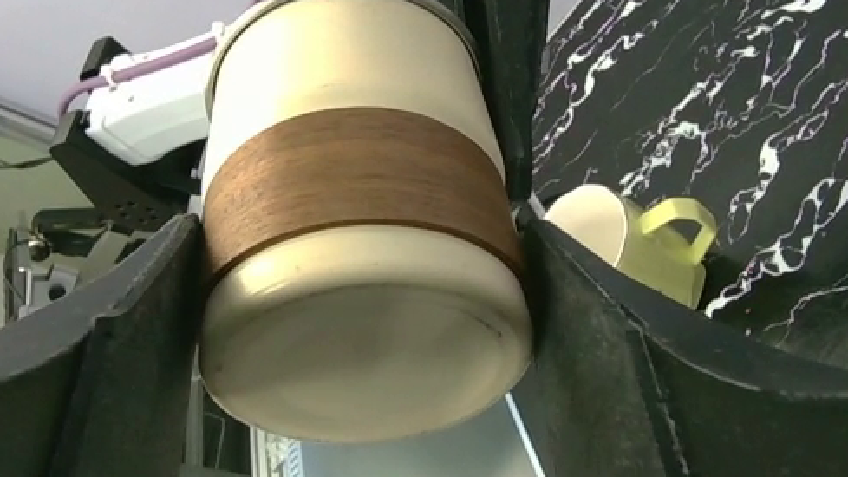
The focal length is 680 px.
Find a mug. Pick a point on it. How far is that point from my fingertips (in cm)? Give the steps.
Where the fingertips would meet: pixel (369, 233), depth ≈ 14.9 cm
Mug: pixel (635, 240), depth ≈ 44.8 cm
Ahead = object depth - fingertip depth = 44.8 - 14.9 = 29.9 cm
Right of the fingertips ≈ 17.2 cm
Down from the fingertips ≈ 4.4 cm
Straight-line distance = sqrt(ahead^2 + right^2 + down^2) = sqrt(29.9^2 + 17.2^2 + 4.4^2) = 34.8 cm
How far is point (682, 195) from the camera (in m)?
0.554
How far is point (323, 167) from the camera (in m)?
0.119
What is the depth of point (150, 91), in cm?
42.7
